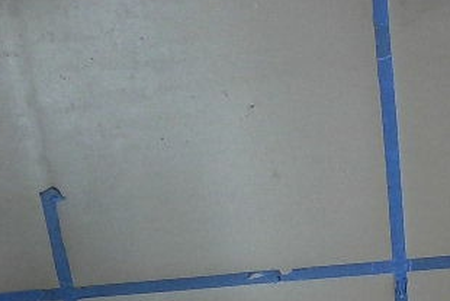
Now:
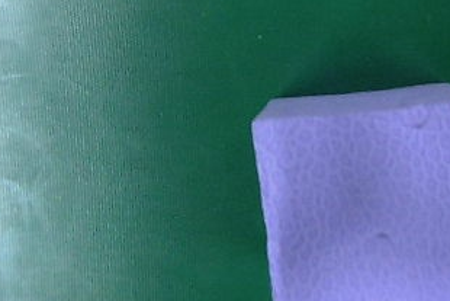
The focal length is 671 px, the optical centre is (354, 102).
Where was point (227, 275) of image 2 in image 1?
out of view
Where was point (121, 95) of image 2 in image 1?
out of view
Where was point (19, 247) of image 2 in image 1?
out of view
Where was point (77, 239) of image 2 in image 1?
out of view
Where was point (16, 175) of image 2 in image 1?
out of view
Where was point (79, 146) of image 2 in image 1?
out of view
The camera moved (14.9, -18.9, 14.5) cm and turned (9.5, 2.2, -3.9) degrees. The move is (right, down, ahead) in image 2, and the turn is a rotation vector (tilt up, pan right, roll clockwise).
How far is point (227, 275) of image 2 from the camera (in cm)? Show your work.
Match in image 1: out of view, so can't triangulate
Estimated depth ≈ 22.6 cm
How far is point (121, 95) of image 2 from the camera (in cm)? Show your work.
Match in image 1: out of view, so can't triangulate
Estimated depth ≈ 22.0 cm
